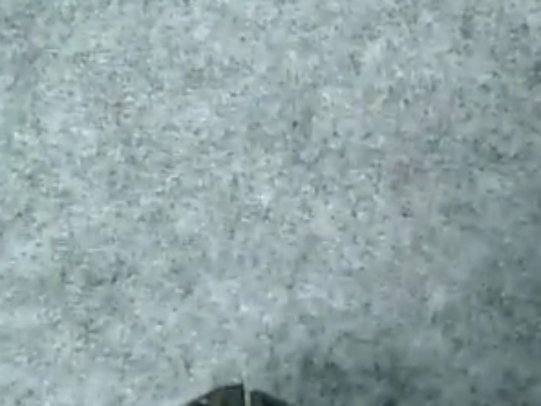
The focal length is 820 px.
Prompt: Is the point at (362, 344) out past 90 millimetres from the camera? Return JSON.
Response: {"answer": true}

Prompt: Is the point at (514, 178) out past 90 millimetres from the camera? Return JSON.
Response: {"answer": true}

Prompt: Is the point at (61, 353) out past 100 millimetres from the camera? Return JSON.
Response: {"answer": true}

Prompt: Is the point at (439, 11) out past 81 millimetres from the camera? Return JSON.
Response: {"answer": true}

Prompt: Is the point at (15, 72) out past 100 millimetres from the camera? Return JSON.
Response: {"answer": true}

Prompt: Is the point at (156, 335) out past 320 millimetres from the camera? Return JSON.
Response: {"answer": false}

